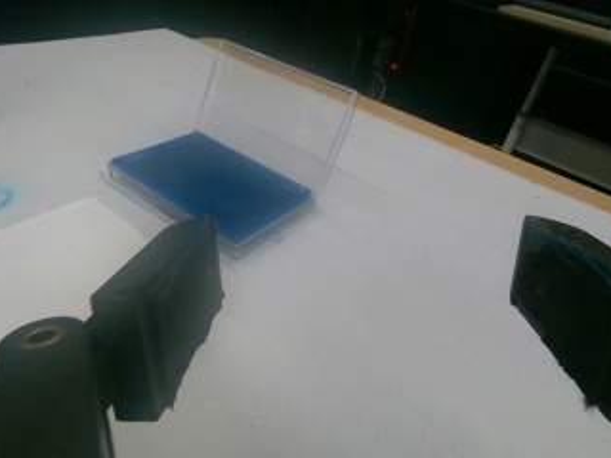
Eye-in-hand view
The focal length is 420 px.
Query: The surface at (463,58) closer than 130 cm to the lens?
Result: No.
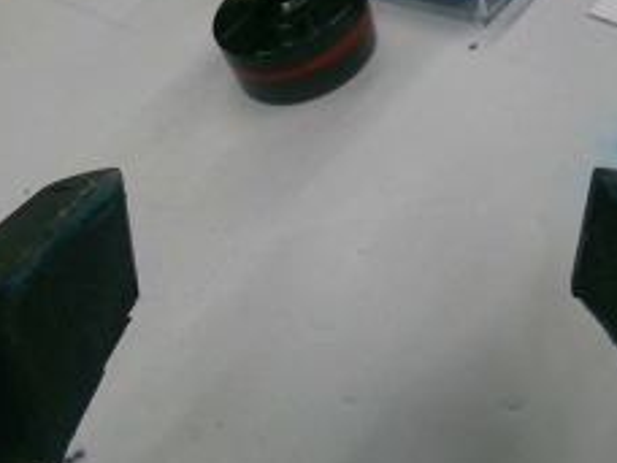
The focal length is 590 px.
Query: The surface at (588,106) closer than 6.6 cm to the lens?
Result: No.
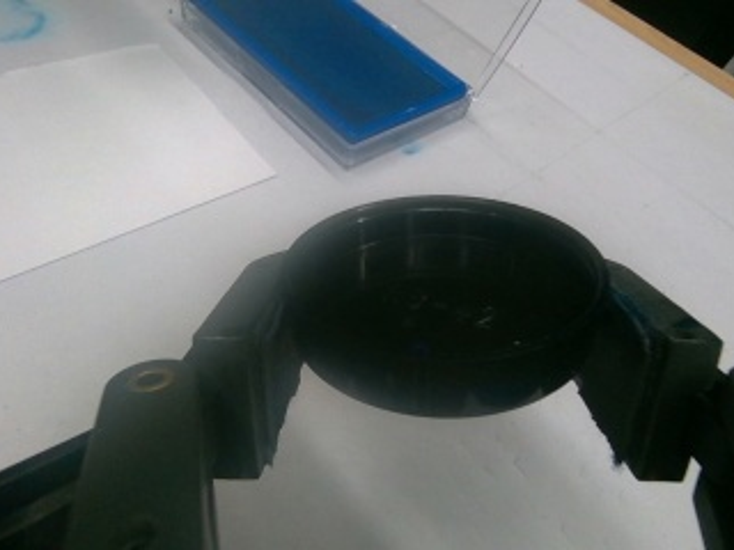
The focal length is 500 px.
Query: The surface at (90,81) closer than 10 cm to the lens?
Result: No.
